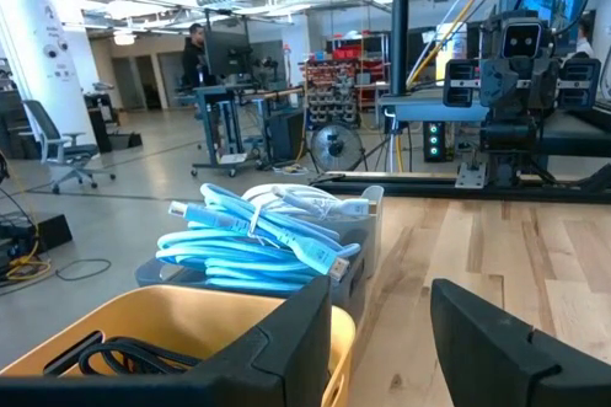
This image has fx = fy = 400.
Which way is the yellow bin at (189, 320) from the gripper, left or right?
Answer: Left.
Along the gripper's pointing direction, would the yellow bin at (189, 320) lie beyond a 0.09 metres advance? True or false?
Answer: True
